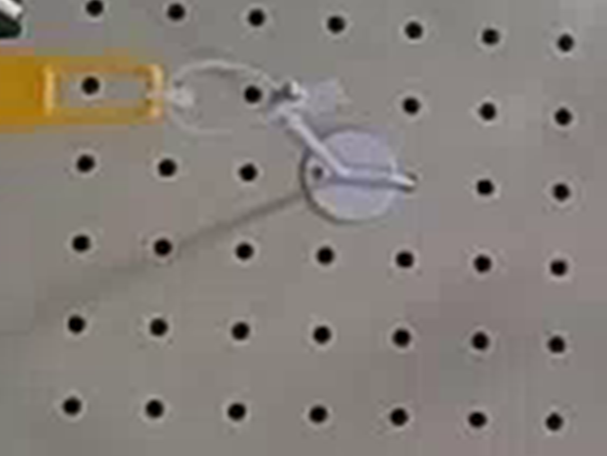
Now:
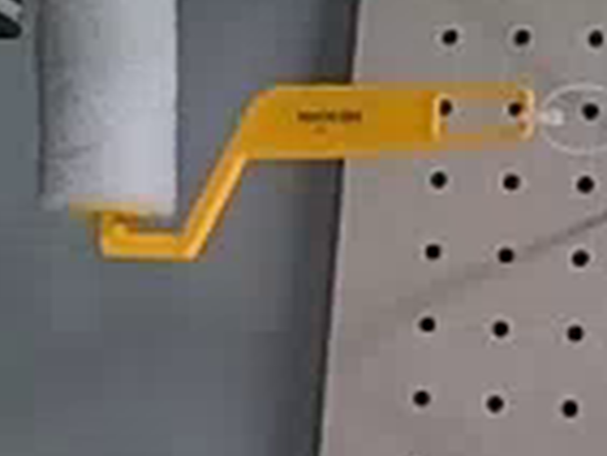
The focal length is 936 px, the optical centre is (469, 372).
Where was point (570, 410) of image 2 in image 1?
[237, 413]
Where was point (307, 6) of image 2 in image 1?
out of view
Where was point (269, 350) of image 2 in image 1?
out of view
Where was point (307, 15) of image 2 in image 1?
out of view
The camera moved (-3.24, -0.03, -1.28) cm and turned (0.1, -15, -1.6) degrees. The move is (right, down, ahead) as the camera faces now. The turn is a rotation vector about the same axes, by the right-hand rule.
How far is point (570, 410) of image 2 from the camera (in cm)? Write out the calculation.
Same point in image 1: (237, 413)
Lens distortion: small
With the camera's turn undone = (237, 413) rotated by (-0.1, 15, 1.6) degrees = (486, 410)
Shift in x = 486 - 570 = -84 px
Pixels from centre = 486 - 469 = 17 px
Depth = (focal length * move right - pixels from centre * move ahead) / shift = (936 * (-3.24) - 17 * (-1.28)) / (-84) = (-3032.64 - (-21.76)) / (-84) = -3010.88 / (-84) = 35.8 cm
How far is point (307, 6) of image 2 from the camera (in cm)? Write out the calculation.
Same point in image 1: out of view, so can't triangulate
Depth ≈ 41.4 cm
